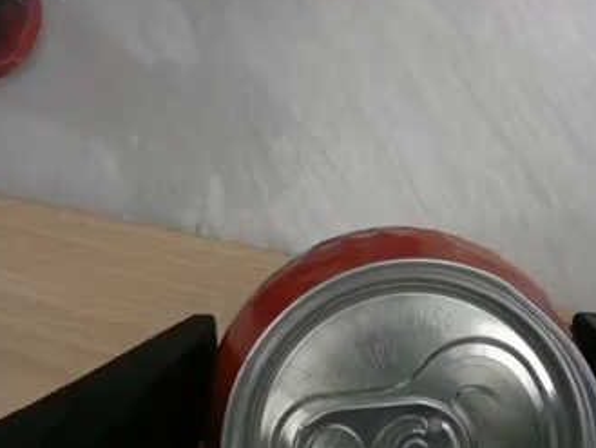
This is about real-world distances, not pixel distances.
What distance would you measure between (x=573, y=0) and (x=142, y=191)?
0.681 ft

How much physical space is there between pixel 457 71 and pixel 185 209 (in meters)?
0.135

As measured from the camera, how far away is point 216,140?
10.71 inches

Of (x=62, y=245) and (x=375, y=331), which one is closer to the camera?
(x=375, y=331)

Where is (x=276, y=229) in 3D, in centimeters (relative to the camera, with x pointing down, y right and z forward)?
(0.3, -0.9, 26.0)

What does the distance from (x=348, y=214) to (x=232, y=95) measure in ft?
0.256

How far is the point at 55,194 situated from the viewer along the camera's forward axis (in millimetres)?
288

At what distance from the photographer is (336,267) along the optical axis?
0.083 metres

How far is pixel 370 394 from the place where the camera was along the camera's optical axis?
79mm

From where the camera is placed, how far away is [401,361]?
3.11 inches

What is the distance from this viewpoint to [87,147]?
11.31 inches

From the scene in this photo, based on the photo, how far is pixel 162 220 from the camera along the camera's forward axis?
0.898ft

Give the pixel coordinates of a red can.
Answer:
(408, 394)

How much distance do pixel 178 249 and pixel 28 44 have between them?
14.7cm

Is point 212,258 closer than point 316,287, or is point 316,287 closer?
point 316,287

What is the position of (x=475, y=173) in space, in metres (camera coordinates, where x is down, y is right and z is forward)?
(-0.021, 0.075, 0.243)

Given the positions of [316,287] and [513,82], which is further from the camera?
[513,82]

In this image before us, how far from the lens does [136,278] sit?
226mm
